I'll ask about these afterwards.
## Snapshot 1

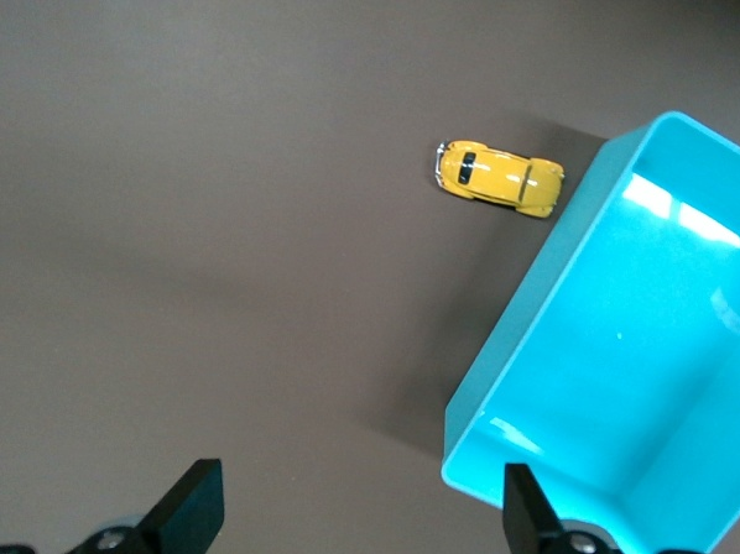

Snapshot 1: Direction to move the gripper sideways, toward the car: right.
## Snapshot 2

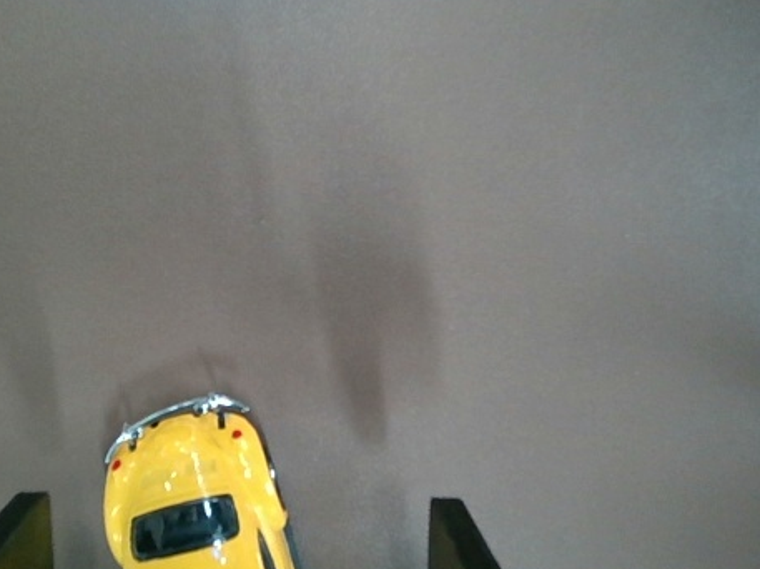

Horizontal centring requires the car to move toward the right.
